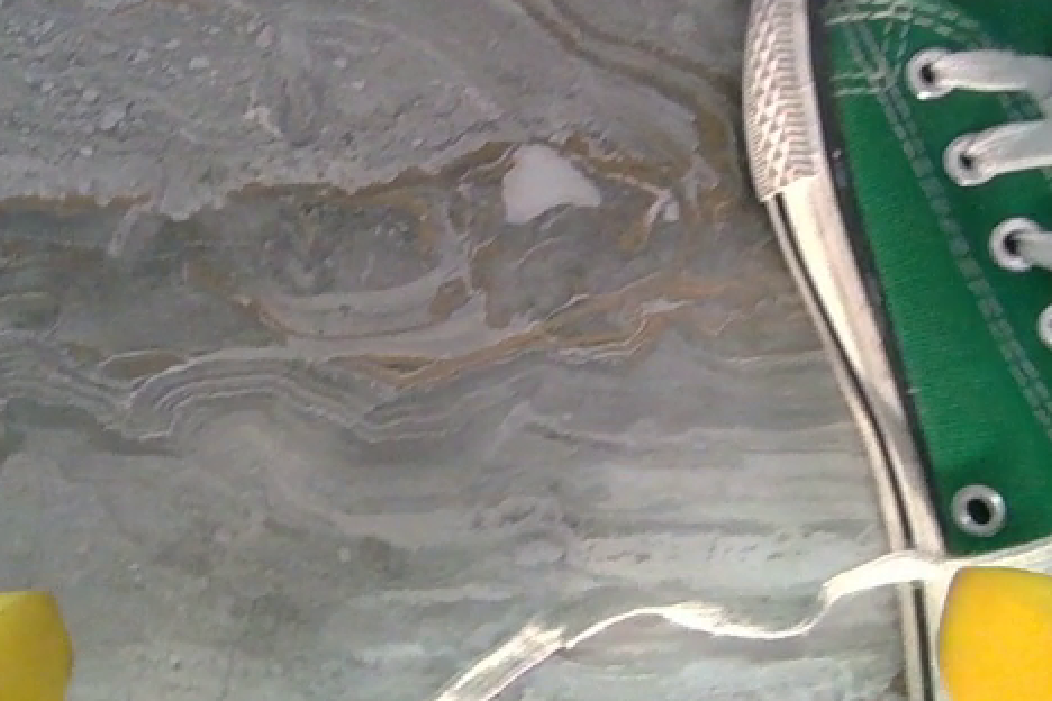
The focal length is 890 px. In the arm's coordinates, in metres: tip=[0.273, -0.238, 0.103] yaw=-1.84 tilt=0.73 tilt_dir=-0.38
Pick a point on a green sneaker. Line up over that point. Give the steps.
Green sneaker: pixel (976, 185)
Going straight down, the gripper lands at: (451, 589)
Gap right in the image: about 0.094 m
Gap up in the image: about 0.073 m
Image right, in the arm's axes = (cos(yaw), sin(yaw)) = (cos(-1.84), sin(-1.84)) = (-0.266, -0.964)
Image up, in the arm's axes = (-sin(yaw), cos(yaw)) = (0.964, -0.266)
Move = gap right * image right + gap up * image up = 0.094 * (-0.266, -0.964) + 0.073 * (0.964, -0.266) = (0.045, -0.110) m
New position = tip + move = (0.273, -0.238) + (0.045, -0.110) = (0.318, -0.348) m
Distance to move = sqrt(0.045^2 + (-0.110)^2) = 0.119 m
Lined up to begin with (within 0.02 m)? 0.119 >= 0.02, so no
